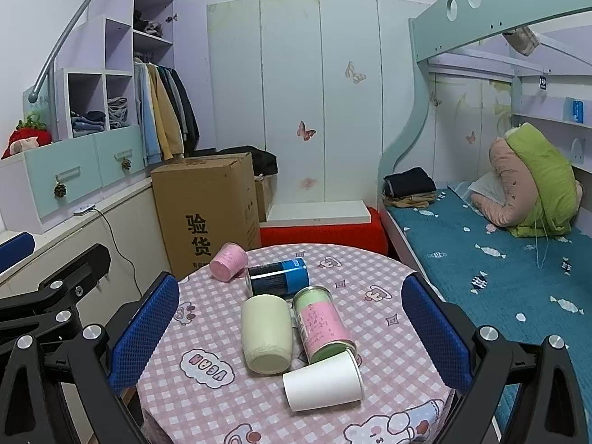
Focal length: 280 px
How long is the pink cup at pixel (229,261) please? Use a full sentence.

At full length, the pink cup at pixel (229,261) measures close to 8.9 centimetres.

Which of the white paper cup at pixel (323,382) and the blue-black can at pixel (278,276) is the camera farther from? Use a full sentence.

Between the white paper cup at pixel (323,382) and the blue-black can at pixel (278,276), the object deeper in the scene is the blue-black can.

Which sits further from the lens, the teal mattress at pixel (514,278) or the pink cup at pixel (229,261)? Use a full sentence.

Measured from the camera, the farther of the pink cup at pixel (229,261) and the teal mattress is the teal mattress.

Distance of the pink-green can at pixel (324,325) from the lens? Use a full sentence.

Measured from the camera, the pink-green can at pixel (324,325) is 34.5 centimetres away.

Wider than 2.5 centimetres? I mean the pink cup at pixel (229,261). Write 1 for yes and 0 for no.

1

